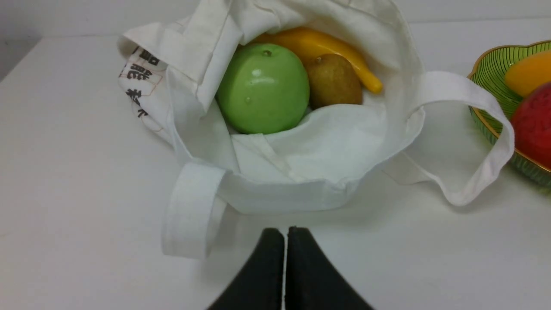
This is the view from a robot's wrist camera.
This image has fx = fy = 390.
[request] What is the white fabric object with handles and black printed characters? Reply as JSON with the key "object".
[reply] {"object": "tote bag"}
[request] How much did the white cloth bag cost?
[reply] Can't tell from the photo.
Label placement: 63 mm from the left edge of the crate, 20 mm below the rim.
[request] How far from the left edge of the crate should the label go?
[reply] The label should go 63 mm from the left edge of the crate.
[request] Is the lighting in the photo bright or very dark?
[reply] Fairly bright
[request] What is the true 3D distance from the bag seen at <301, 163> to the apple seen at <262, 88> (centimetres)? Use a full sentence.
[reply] The distance of the bag seen at <301, 163> from the apple seen at <262, 88> is about 6.9 centimetres.
